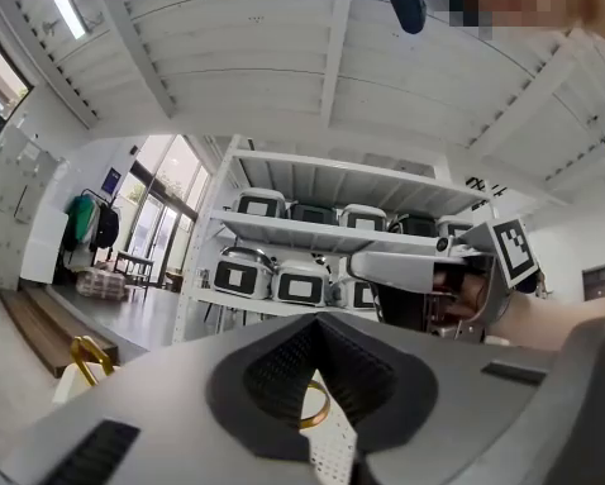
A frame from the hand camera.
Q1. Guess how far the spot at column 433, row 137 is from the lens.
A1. The depth of the spot at column 433, row 137 is 1.757 metres.

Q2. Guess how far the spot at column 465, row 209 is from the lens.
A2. The depth of the spot at column 465, row 209 is 1.347 metres.

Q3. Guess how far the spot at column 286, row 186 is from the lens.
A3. The depth of the spot at column 286, row 186 is 1.450 metres.

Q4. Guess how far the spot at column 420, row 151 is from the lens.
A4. The depth of the spot at column 420, row 151 is 1.778 metres.

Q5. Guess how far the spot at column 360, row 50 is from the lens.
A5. The depth of the spot at column 360, row 50 is 1.029 metres.

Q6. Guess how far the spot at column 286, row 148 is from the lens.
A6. The depth of the spot at column 286, row 148 is 4.579 metres.

